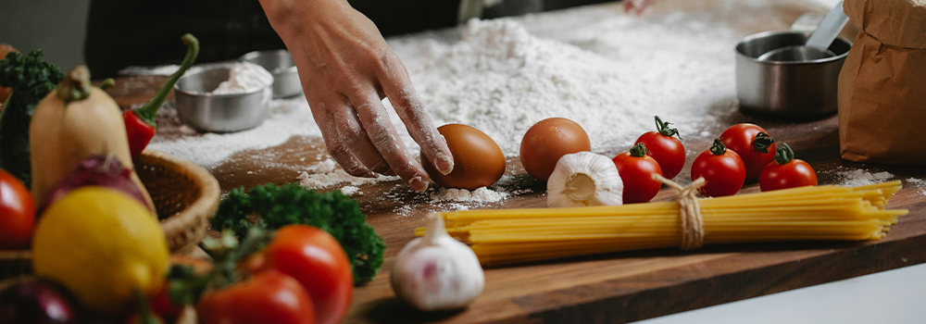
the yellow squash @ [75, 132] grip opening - 3.2 inches
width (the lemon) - 2.5 inches
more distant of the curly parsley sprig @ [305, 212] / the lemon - the curly parsley sprig
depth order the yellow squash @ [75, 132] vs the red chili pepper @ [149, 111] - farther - the red chili pepper
